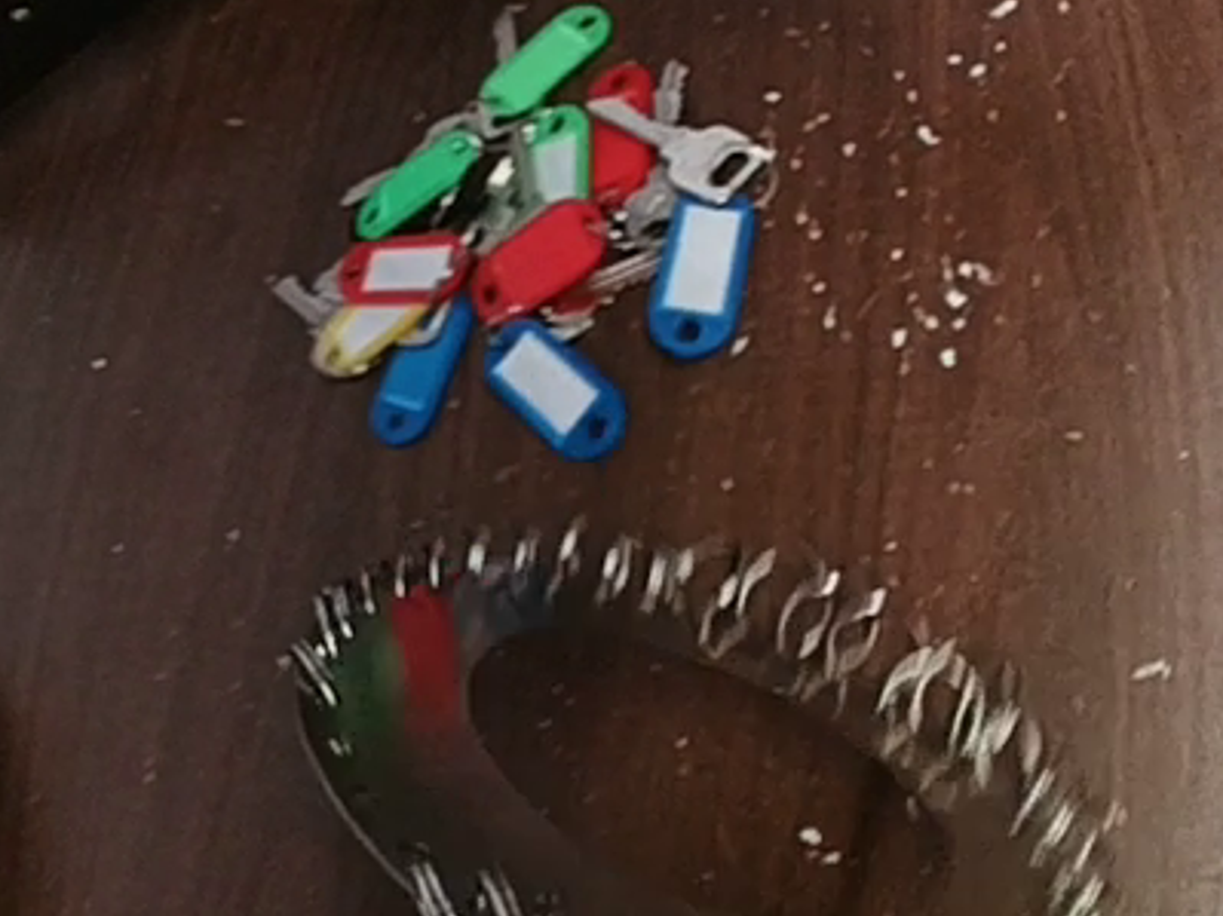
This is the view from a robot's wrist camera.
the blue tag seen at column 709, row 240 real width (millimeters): 22
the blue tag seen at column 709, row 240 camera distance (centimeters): 26.0
